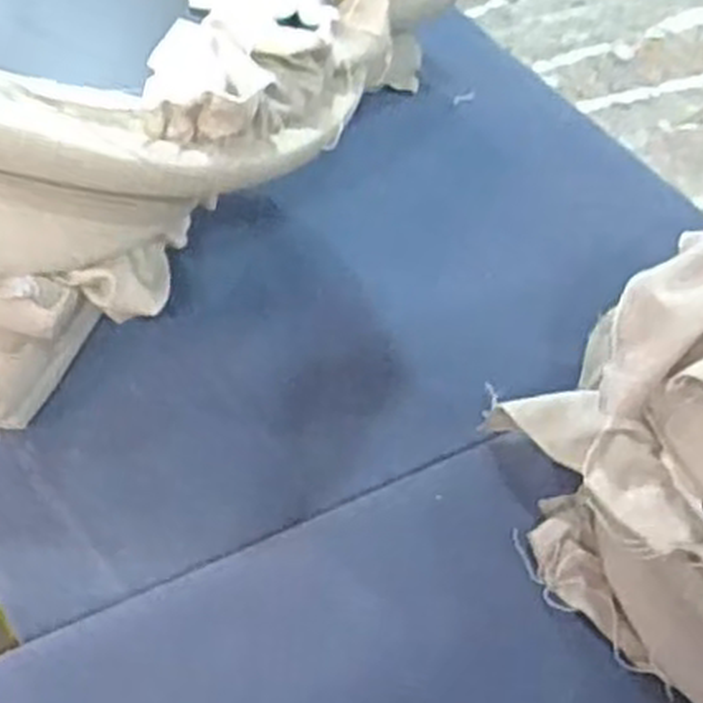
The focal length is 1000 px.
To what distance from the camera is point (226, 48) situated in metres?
0.79

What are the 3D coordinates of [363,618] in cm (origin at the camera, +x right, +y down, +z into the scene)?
(1.1, 25.0, 92.5)

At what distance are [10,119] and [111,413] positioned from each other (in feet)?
1.20

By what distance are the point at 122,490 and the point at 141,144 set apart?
14.68 inches

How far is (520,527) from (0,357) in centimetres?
50.4

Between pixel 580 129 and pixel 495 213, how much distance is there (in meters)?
0.16

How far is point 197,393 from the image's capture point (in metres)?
1.07

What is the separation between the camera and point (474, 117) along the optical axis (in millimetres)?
1447

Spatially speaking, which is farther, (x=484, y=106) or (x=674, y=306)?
(x=484, y=106)

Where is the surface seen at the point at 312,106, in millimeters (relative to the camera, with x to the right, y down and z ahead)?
(-35, -200, 851)

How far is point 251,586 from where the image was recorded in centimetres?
92.9

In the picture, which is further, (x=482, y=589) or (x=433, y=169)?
(x=433, y=169)

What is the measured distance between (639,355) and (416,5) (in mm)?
797

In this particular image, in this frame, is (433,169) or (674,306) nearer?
(674,306)

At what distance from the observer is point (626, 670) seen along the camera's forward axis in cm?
86.2

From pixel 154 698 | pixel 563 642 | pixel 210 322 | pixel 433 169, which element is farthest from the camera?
pixel 433 169

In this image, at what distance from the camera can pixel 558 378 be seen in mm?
1094

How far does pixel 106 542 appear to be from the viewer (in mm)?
912

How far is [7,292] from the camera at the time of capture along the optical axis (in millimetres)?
799

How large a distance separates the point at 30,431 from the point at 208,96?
0.40m

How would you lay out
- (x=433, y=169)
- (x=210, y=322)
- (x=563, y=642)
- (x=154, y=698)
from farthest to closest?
(x=433, y=169)
(x=210, y=322)
(x=563, y=642)
(x=154, y=698)

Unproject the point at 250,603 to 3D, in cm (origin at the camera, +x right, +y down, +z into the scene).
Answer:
(-9.5, 23.6, 91.4)

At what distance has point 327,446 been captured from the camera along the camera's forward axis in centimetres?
106.9
